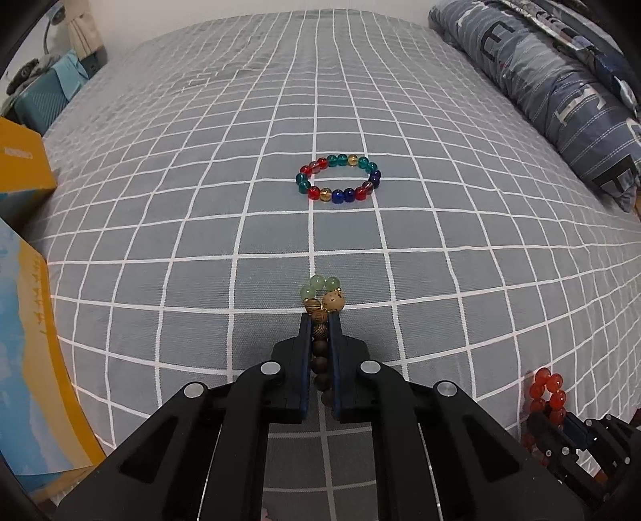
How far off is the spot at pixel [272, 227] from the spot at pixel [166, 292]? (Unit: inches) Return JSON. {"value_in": 3.5}
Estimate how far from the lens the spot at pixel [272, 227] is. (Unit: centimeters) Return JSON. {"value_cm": 17.0}
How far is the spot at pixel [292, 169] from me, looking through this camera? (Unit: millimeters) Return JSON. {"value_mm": 201}
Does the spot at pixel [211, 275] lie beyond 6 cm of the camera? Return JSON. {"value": true}
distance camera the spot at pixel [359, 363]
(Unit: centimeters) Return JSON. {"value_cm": 8.0}
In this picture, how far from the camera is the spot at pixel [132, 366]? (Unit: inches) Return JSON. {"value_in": 4.6}
